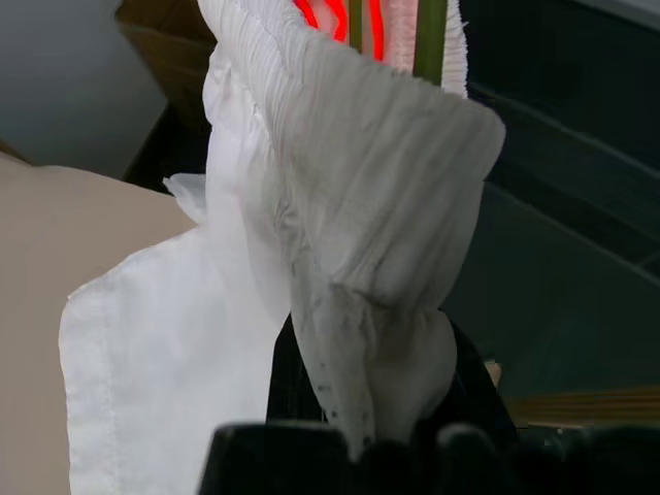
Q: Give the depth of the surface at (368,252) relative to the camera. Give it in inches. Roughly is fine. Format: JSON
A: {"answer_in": 3}
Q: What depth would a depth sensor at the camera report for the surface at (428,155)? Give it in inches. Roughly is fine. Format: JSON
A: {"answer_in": 3}
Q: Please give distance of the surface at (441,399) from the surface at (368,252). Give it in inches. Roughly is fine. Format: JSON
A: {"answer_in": 1}
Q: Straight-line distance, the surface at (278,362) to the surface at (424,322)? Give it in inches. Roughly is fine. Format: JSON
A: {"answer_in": 1}
